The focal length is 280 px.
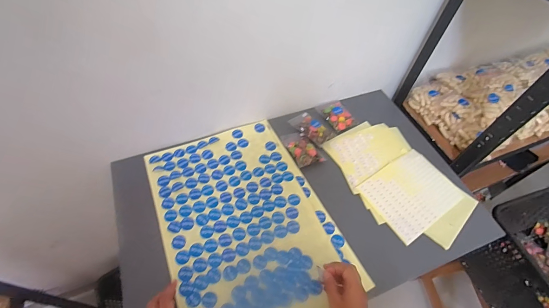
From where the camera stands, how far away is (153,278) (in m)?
0.551

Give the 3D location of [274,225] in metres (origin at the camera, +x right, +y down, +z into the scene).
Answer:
(0.001, 0.154, 0.614)

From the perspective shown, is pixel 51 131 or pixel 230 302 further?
pixel 51 131

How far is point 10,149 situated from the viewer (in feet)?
2.098

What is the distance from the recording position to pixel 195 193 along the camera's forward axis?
646 mm

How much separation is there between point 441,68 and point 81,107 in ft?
3.459

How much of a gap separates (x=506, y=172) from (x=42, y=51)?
1.598 m

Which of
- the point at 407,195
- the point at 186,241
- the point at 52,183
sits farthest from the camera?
the point at 52,183

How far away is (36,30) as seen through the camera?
582 millimetres

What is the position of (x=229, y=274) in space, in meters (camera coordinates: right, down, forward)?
(-0.089, 0.237, 0.558)

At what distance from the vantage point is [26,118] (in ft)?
2.111

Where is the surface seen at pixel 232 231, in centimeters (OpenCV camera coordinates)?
(-8.8, 16.5, 60.2)

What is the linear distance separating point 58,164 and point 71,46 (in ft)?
1.024

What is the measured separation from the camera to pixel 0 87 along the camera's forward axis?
1.837ft

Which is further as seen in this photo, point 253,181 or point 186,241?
point 253,181

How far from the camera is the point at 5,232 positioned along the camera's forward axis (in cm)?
74.1

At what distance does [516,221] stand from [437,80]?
1.976 ft

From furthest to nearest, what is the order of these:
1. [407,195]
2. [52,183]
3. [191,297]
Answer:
1. [52,183]
2. [407,195]
3. [191,297]

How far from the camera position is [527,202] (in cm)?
98.3

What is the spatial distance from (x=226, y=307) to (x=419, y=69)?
74.2cm

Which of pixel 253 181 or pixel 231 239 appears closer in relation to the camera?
pixel 231 239

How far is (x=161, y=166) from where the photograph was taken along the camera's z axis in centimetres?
67.9

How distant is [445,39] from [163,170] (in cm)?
85.3
